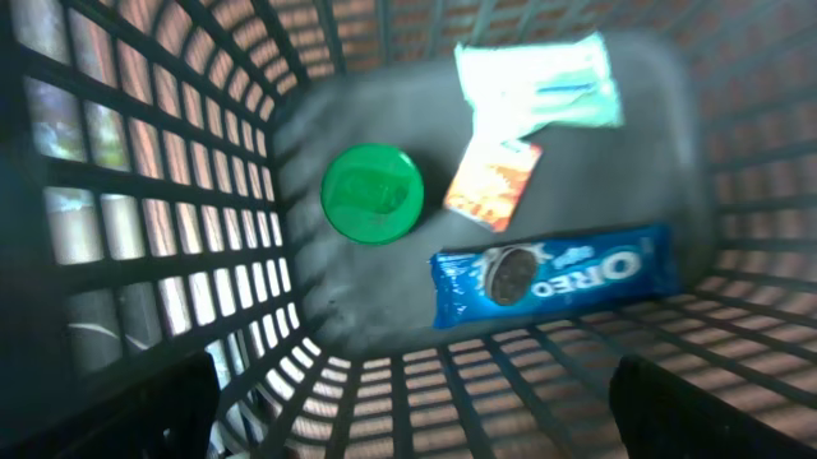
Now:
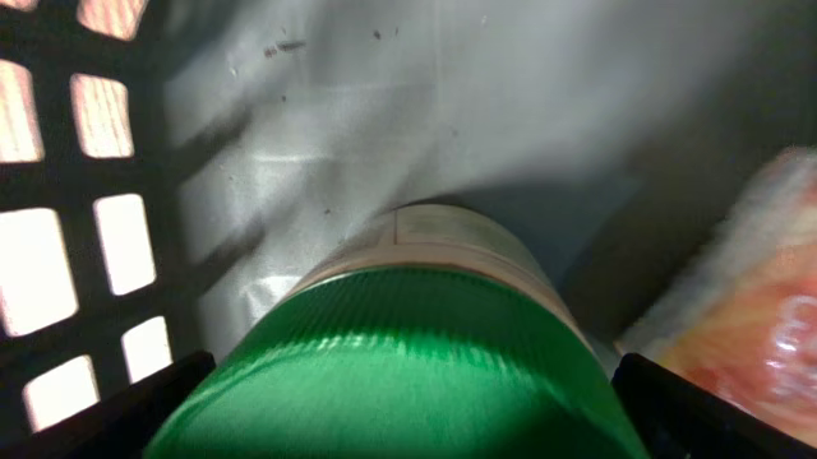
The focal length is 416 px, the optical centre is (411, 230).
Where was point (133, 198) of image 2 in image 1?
[267, 170]
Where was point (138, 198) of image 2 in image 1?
[268, 171]
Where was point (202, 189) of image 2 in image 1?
[284, 172]
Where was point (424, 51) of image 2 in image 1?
[359, 117]
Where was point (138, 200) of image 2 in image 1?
[268, 172]
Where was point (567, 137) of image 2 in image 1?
[410, 138]
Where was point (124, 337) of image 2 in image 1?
[270, 214]
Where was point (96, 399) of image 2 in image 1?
[267, 230]
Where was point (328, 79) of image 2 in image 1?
[327, 129]
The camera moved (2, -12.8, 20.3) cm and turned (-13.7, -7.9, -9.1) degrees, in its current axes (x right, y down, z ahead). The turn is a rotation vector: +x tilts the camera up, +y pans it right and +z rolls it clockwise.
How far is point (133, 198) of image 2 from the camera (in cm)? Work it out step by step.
In image 1: (267, 170)
Lens distortion: small
With the camera's turn undone = (267, 170) rotated by (13.7, 7.9, 9.1) degrees = (340, 48)
Disparity in x = 340 - 133 = 207 px
Pixels from centre = 340 - 411 = -71 px
Depth = (focal length * move right - pixels from centre * move ahead) / disparity = (416 * 2 - (-71) * 20.3) / 207 = (832 - (-1441.3)) / 207 = 2273.3 / 207 = 11.0 cm
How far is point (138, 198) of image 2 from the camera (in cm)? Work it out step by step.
In image 1: (268, 171)
Lens distortion: small
With the camera's turn undone = (268, 171) rotated by (13.7, 7.9, 9.1) degrees = (341, 50)
Disparity in x = 341 - 138 = 203 px
Pixels from centre = 341 - 411 = -70 px
Depth = (focal length * move right - pixels from centre * move ahead) / disparity = (416 * 2 - (-70) * 20.3) / 203 = (832 - (-1421)) / 203 = 2253 / 203 = 11.1 cm
